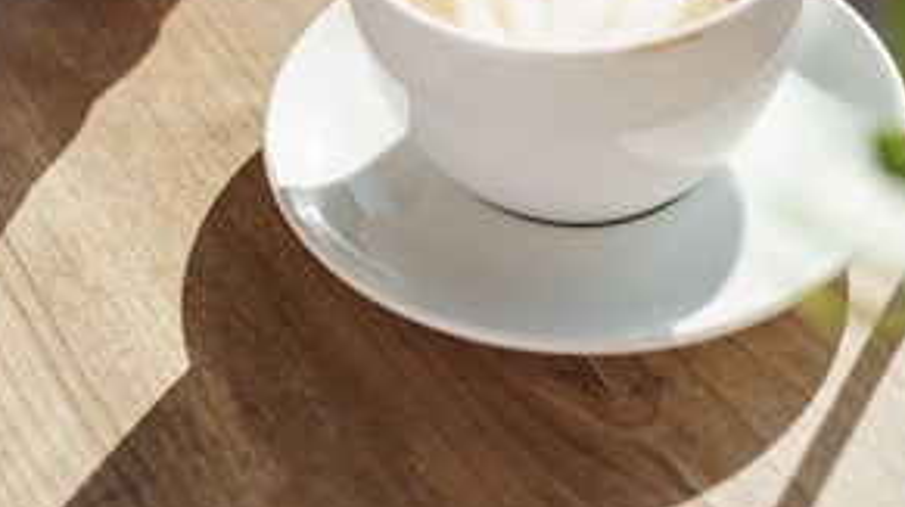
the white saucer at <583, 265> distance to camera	0.643 meters
